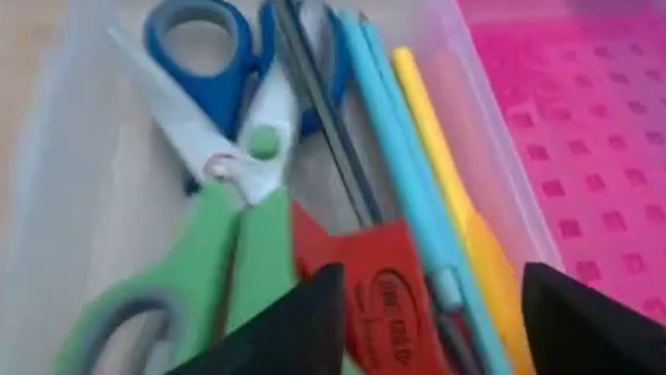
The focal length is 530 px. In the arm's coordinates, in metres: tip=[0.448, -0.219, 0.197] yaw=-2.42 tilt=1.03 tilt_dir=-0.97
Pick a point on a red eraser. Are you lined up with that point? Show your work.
Red eraser: at (393, 323)
Where the gripper would land if it went straight down: (404, 328)
Offset right in the picture ≈ -0.003 m
Offset up in the picture ≈ 0.001 m
Picture right, in the arm's axes = (cos(yaw), sin(yaw)) = (cos(-2.42), sin(-2.42)) = (-0.751, -0.661)
Picture up, in the arm's axes = (-sin(yaw), cos(yaw)) = (0.661, -0.751)
Move = offset right × picture right + offset up × picture up = -0.003 × (-0.751, -0.661) + 0.001 × (0.661, -0.751) = (0.003, 0.001) m
New position = tip + move = (0.448, -0.219) + (0.003, 0.001) = (0.451, -0.218) m
Length of the move = √(0.003² + 0.001²) = 0.003 m
Lined up (within 0.02 m)? 0.003 < 0.02, so yes
